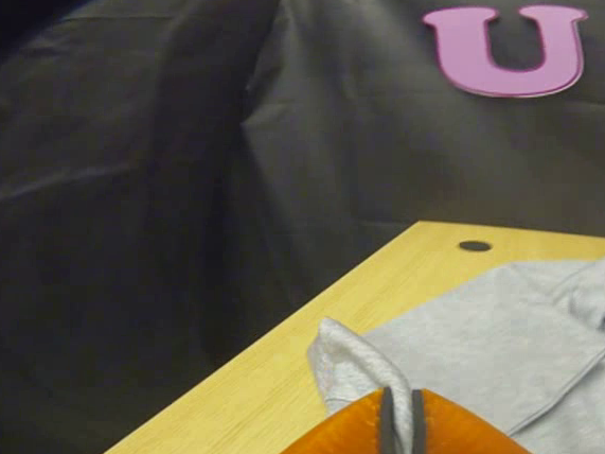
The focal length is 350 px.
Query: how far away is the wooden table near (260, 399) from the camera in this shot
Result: 238 millimeters.
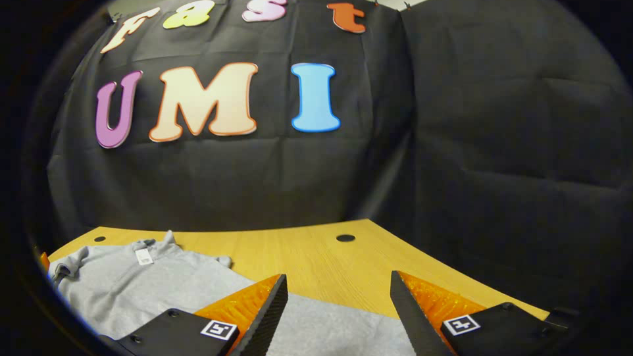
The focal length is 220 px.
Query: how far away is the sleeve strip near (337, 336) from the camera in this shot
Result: 215 millimeters.
